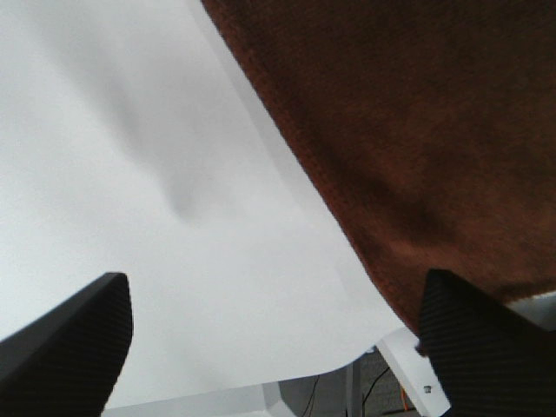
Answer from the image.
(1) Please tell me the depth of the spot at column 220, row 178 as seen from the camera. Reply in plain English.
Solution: Approximately 0.149 m.
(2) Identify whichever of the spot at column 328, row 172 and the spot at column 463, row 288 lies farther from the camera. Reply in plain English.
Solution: The spot at column 328, row 172 sits farther back.
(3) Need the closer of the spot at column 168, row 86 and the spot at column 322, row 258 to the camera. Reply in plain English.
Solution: It's the spot at column 168, row 86.
